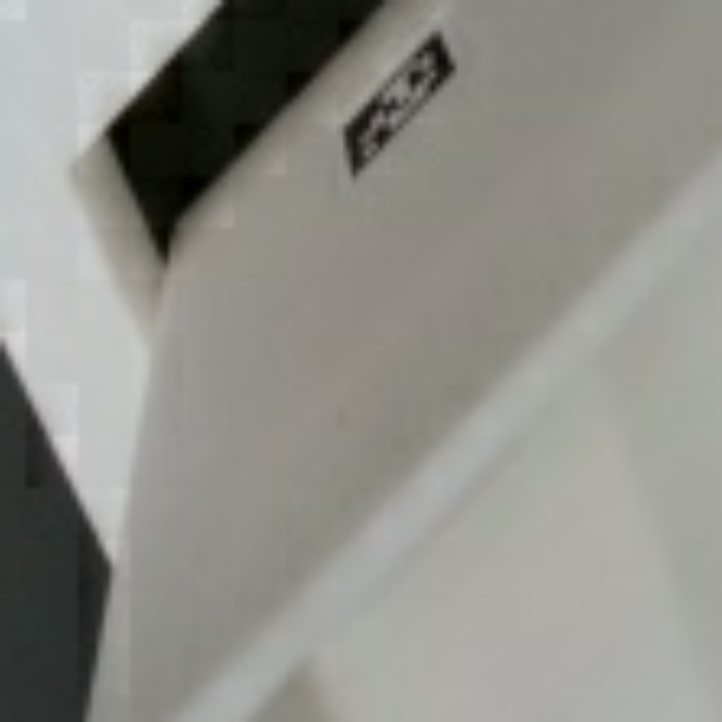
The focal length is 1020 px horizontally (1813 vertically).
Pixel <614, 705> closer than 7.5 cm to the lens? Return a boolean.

false

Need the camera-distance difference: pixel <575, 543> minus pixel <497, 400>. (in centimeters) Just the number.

3.2

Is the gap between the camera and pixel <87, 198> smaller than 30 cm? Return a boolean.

true

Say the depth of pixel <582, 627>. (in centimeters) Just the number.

14.0

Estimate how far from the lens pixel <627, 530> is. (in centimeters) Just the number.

13.7

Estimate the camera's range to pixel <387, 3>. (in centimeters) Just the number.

22.0

